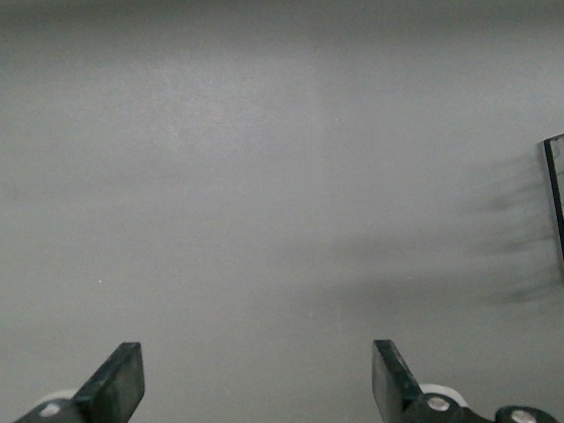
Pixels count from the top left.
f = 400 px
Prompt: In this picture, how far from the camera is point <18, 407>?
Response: 623 mm

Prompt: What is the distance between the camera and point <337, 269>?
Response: 585 mm

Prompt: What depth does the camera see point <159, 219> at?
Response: 581 mm

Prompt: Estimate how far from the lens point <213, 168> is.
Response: 570 mm

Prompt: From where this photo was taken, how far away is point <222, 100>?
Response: 557 mm

